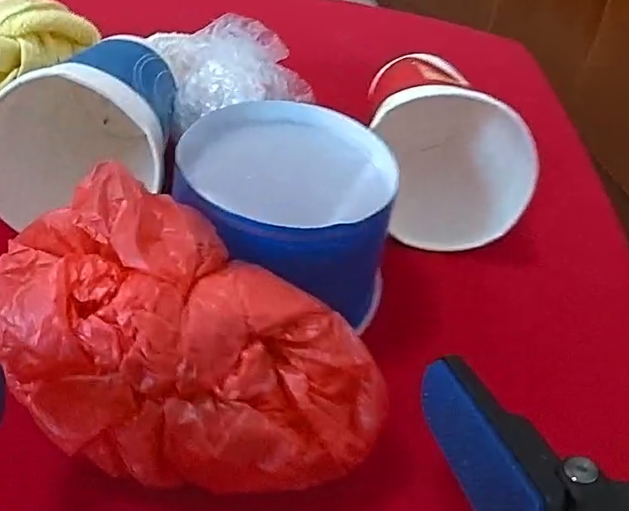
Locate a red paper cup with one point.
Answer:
(456, 164)

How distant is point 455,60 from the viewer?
37.4 centimetres

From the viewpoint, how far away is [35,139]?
150 millimetres

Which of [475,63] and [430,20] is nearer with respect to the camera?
[475,63]

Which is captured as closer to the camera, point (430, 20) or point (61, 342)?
point (61, 342)

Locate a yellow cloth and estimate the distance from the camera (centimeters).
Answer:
[0, 65], 19.4 centimeters

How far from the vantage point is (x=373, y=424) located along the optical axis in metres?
0.117

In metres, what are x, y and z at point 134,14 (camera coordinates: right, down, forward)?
(-0.140, -0.194, 0.357)

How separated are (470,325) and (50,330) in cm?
14.4

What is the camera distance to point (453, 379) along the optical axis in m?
0.105

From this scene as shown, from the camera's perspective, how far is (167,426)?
103 mm

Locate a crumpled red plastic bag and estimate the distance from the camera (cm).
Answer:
[174,347], 10.3 cm

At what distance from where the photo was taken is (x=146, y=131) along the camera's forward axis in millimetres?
150

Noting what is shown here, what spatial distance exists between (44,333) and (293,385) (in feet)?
0.187

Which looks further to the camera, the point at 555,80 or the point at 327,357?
the point at 555,80

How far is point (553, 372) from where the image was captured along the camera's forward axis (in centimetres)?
17.5

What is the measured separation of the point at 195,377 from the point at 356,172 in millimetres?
81

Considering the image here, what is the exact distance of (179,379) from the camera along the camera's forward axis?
10.2 centimetres

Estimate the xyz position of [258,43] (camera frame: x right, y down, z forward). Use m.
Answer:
(-0.023, -0.097, 0.219)

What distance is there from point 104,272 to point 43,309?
1.7 centimetres
